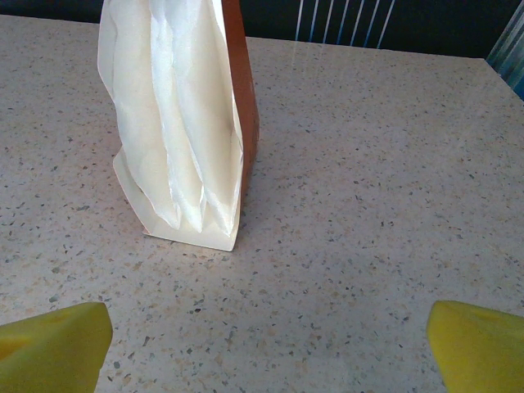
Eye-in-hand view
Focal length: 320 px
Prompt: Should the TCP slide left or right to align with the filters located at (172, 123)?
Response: left

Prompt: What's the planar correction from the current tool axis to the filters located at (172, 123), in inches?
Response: left: 1.8 inches, up: 1.5 inches

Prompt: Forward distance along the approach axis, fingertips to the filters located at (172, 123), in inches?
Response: 3.3 inches

